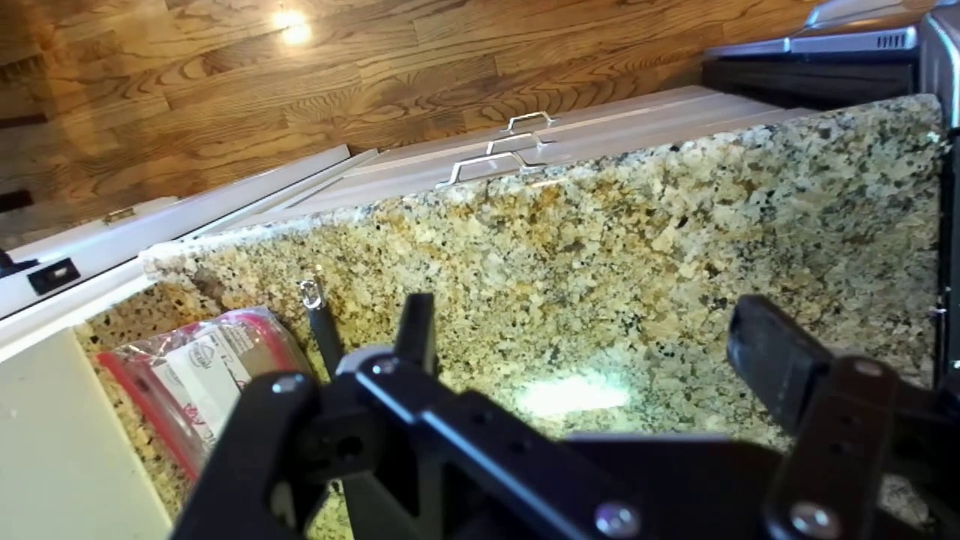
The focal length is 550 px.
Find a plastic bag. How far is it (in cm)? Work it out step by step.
Pixel: (211, 368)
Edges: (146, 418), (277, 319)
Apparent size = √((277 − 146)² + (418 − 319)²) = 164 px
Real size ≈ 15.9 cm
Distance from the camera = focal length × real size ÷ apparent size = 550 × 15.9 ÷ 164 = 53.3 cm
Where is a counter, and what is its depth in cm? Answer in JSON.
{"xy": [637, 225], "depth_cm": 50.4}
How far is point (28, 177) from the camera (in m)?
1.73
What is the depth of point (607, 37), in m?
1.32
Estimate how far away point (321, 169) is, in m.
1.27
